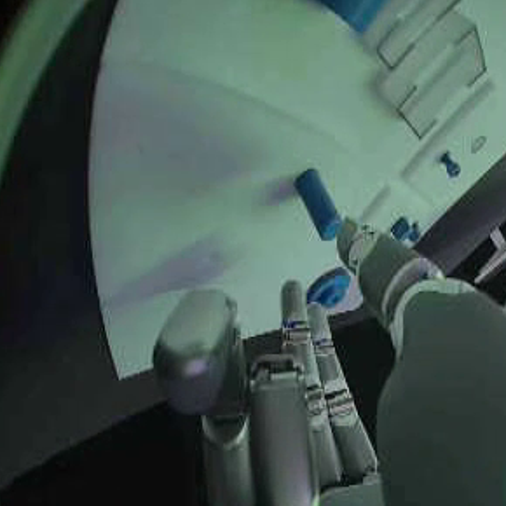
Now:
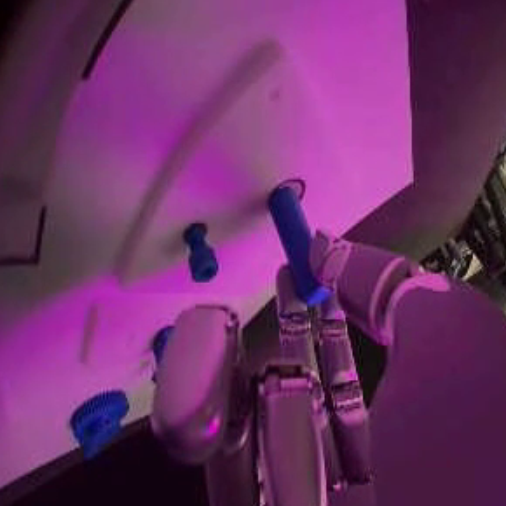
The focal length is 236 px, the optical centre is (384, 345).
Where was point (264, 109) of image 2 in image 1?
[480, 105]
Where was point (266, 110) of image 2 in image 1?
[480, 105]
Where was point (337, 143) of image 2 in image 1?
[497, 118]
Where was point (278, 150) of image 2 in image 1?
[479, 122]
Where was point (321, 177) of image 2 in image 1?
[488, 134]
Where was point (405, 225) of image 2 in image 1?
out of view
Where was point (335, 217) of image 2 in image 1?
[486, 158]
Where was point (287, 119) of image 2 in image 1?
[485, 109]
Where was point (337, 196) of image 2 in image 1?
[490, 145]
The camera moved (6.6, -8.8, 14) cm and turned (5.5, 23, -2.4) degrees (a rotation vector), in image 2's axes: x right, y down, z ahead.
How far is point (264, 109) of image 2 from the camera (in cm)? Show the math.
In image 1: (480, 105)
Lens distortion: too large to triangulate
Depth ≈ 6.4 cm
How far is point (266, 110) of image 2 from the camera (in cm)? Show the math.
In image 1: (480, 105)
Lens distortion: too large to triangulate
Depth ≈ 6.5 cm
